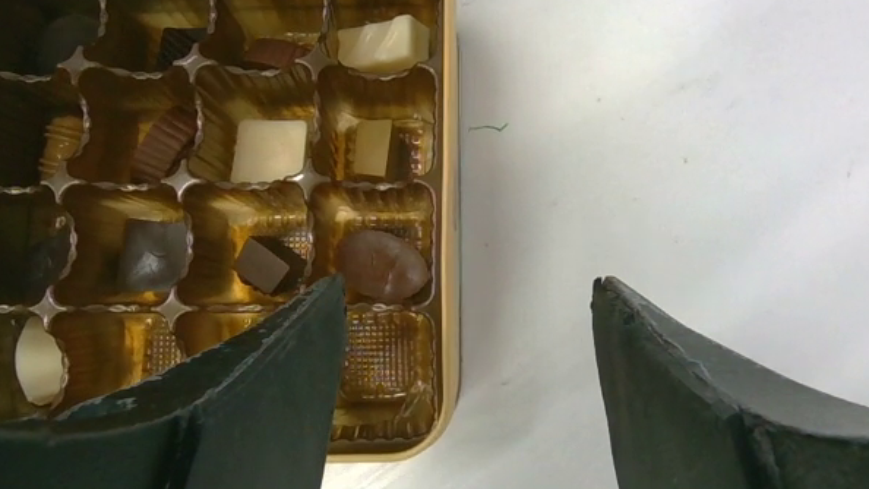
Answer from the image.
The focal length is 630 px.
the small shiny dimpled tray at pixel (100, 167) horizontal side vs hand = left
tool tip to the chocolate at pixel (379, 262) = 93 millimeters
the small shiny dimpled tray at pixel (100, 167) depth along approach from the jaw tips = 77 millimeters
